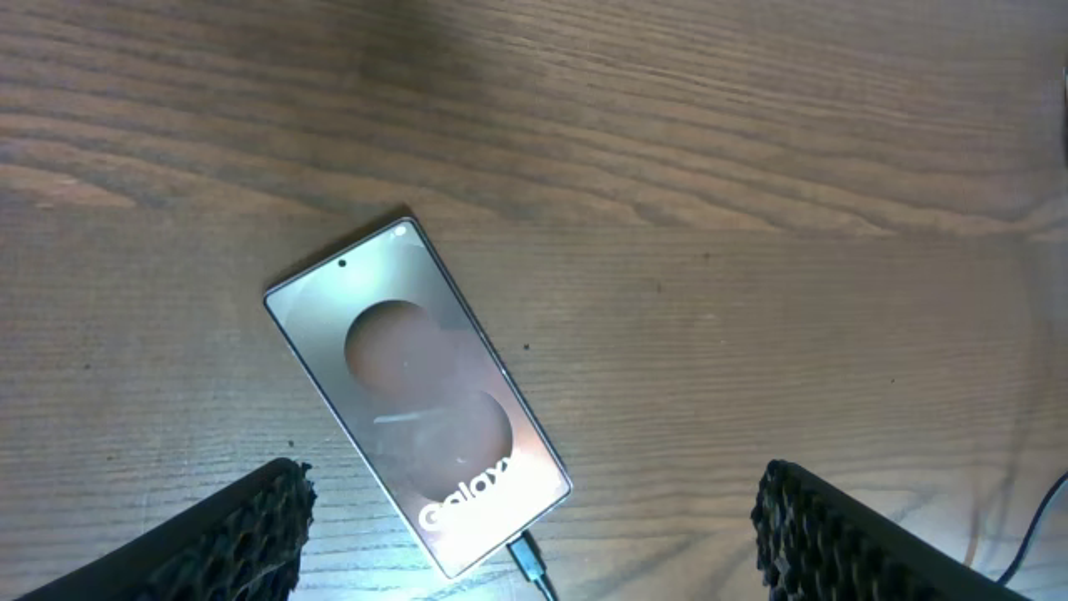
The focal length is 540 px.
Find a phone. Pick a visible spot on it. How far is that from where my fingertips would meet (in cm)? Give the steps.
Where the fingertips would meet: at (532, 493), depth ≈ 9.5 cm
Phone: at (376, 323), depth ≈ 25.6 cm
Forward = object depth - fingertip depth = 25.6 - 9.5 = 16.1 cm
Right of the fingertips ≈ -7.6 cm
Down from the fingertips ≈ -2.3 cm
Total distance = sqrt(forward^2 + right^2 + down^2) = sqrt(16.1^2 + (-7.6)^2 + (-2.3)^2) = 18.0 cm
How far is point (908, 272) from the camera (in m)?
0.381
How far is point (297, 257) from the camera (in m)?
0.254
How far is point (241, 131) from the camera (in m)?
0.248
